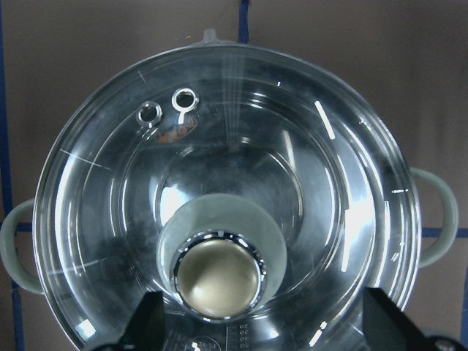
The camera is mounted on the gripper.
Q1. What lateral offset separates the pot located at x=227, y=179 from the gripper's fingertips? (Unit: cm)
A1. Looks like 2.0 cm to the left.

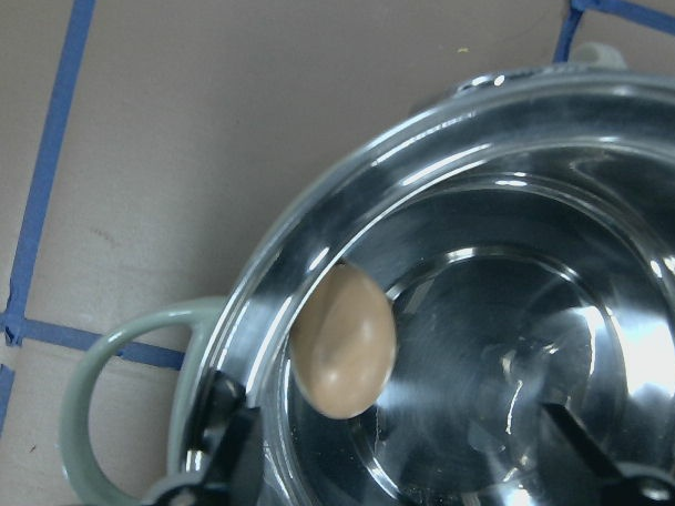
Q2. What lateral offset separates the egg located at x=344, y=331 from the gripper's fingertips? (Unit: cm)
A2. Looks like 1.8 cm to the left.

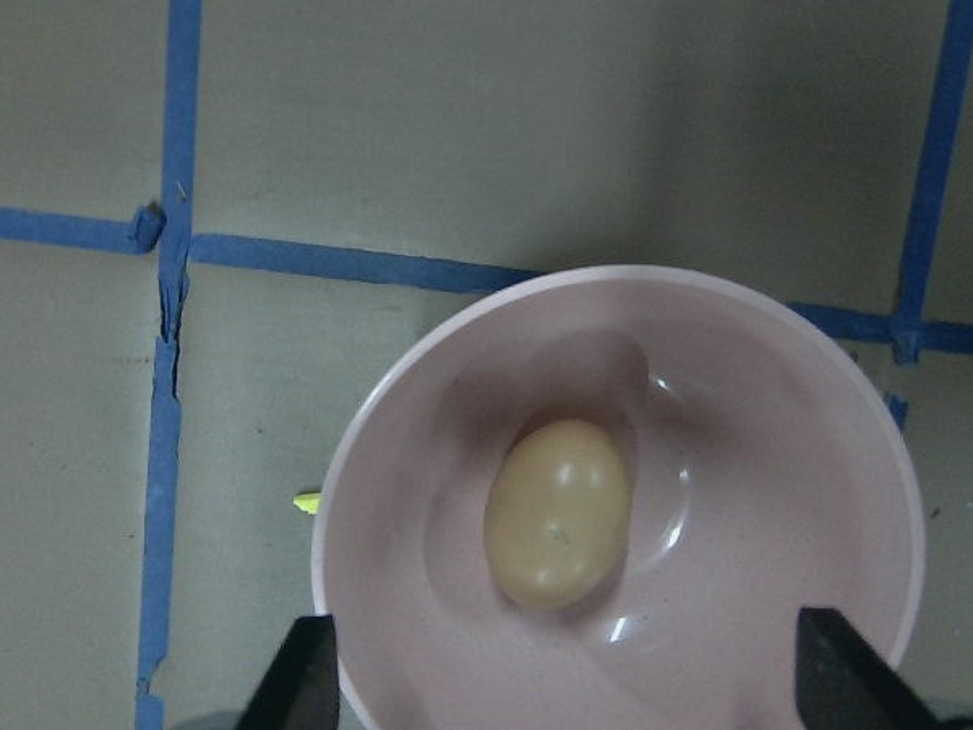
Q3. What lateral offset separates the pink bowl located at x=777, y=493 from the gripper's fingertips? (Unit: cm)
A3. Looks like 6.7 cm to the right.

